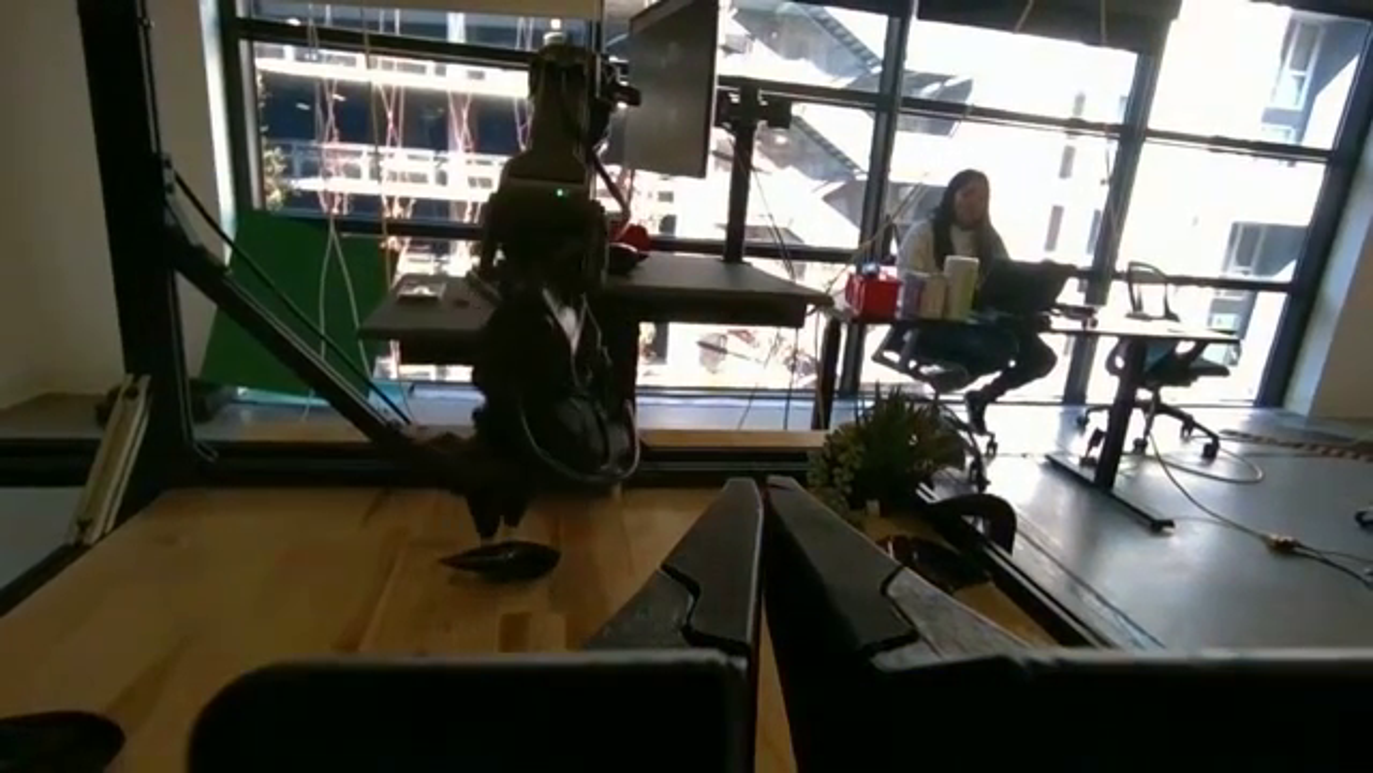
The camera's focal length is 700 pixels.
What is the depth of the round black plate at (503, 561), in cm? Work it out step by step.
True size ≈ 9.0 cm
Opposite edges: (443, 561), (556, 561)
Apparent size = 556 - 443 = 113 px
Depth = focal length × true size / apparent size = 700 × 9.0 / 113 = 55.8 cm
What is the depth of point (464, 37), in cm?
306.1
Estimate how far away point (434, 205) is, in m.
3.222
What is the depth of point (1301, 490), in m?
3.452
